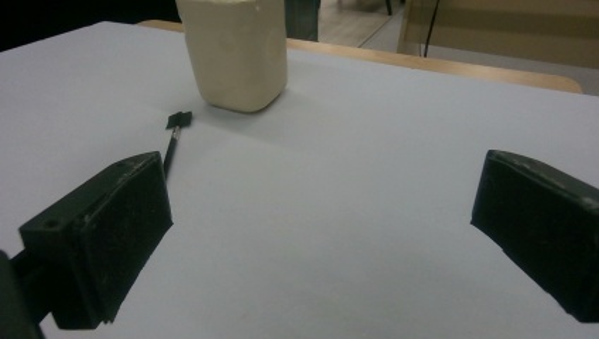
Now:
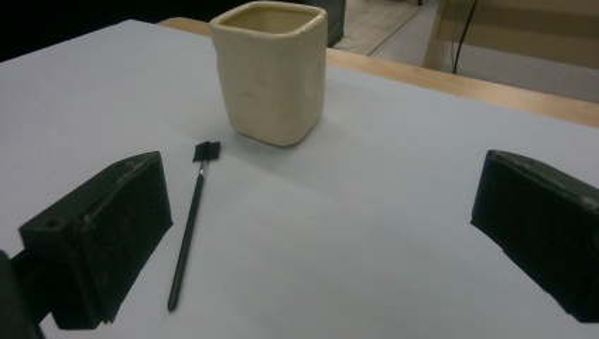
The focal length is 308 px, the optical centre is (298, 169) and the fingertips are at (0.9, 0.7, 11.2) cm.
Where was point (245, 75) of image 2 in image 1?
[210, 42]
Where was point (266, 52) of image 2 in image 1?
[227, 18]
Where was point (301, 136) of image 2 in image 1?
[267, 103]
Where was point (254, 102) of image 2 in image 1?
[220, 68]
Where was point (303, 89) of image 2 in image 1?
[264, 55]
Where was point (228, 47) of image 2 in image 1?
[193, 16]
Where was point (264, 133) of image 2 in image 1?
[232, 101]
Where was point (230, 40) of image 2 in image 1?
[195, 8]
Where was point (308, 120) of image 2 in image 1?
[273, 88]
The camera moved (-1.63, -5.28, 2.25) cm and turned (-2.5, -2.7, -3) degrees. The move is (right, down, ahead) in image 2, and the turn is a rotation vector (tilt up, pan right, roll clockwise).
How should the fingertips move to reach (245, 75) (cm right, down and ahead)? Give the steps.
In image 1: (210, 42)
Lens distortion: small
Corrected for the turn = (210, 42) rotated by (2.5, 2.7, 3) degrees = (231, 23)
Parallax in y = 23 - 75 = -52 px
Pixels from centre = 23 - 169 = -146 px
Depth = (focal length · move down - pixels from centre · move ahead) / parallax = (308 · (-5.28) - (-146) · 2.25) / (-52) = (-1626.24 - (-328.5)) / (-52) = -1297.74 / (-52) = 25.0 cm
Right of the camera = (x - centre x) · depth / focal length = (245 - 298) · 25.0 / 308 = -4.3 cm
Down from the camera = (y - centre y) · depth / focal length = (75 - 169) · 25.0 / 308 = -7.6 cm
From the fingertips = (right, down, depth) - fingertips = (-4.3, -7.6, 25.0) - (0.9, 0.7, 11.2) = (-5.2, -8.3, 13.8) cm
Is that point where the fingertips would close? no
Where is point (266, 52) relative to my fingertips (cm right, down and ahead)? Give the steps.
In image 1: (227, 18)
Lens distortion: small
Corrected for the turn = (227, 18) rotated by (2.5, 2.7, 3) degrees = (249, -1)
Parallax in y = -1 - 52 = -53 px
Pixels from centre = -1 - 169 = -170 px
Depth = (focal length · move down - pixels from centre · move ahead) / parallax = (308 · (-5.28) - (-170) · 2.25) / (-53) = (-1626.24 - (-382.5)) / (-53) = -1243.74 / (-53) = 23.5 cm
Right of the camera = (x - centre x) · depth / focal length = (266 - 298) · 23.5 / 308 = -2.4 cm
Down from the camera = (y - centre y) · depth / focal length = (52 - 169) · 23.5 / 308 = -8.9 cm
From the fingertips = (right, down, depth) - fingertips = (-2.4, -8.9, 23.5) - (0.9, 0.7, 11.2) = (-3.3, -9.6, 12.3) cm
Is that point where the fingertips would close? no
